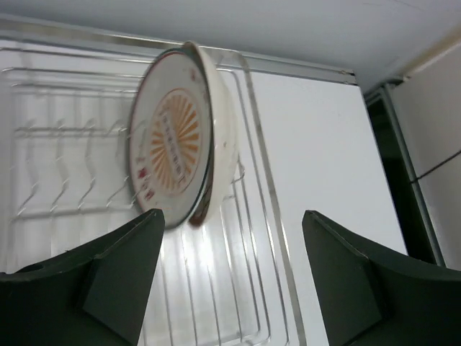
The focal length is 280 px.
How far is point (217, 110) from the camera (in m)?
0.241
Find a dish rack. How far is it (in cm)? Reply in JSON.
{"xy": [225, 290], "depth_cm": 39.8}
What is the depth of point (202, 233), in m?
0.409
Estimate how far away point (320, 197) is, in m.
0.516
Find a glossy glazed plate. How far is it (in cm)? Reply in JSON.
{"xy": [170, 131], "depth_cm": 31.9}
